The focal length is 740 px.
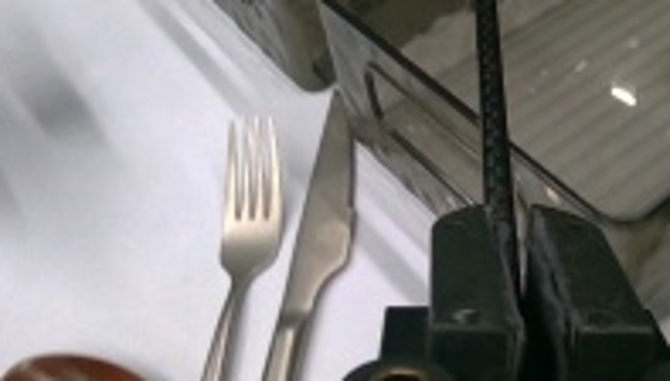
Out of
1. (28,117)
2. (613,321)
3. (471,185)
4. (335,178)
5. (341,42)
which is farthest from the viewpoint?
(28,117)

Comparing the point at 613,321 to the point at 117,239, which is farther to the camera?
the point at 117,239

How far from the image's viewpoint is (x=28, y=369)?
25.2cm

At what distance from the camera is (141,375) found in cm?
26.6

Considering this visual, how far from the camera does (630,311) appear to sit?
7.2 cm

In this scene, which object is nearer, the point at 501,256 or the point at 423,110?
the point at 501,256

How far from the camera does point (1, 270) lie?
31.3 cm

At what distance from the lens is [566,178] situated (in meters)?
0.281

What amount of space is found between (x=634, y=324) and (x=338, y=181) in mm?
235

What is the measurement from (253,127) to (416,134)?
10.7cm

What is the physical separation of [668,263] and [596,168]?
0.274 ft

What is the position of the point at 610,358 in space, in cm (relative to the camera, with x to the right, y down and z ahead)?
(2.7, 1.7, 6.9)

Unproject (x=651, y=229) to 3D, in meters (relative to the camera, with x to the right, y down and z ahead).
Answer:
(0.081, 0.010, 0.179)

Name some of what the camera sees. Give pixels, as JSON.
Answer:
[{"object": "stick", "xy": [488, 59]}]

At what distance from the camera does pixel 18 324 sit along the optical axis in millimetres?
292

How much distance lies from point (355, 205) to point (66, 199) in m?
0.127

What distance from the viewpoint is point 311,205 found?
0.297 meters

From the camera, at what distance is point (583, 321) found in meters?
0.071
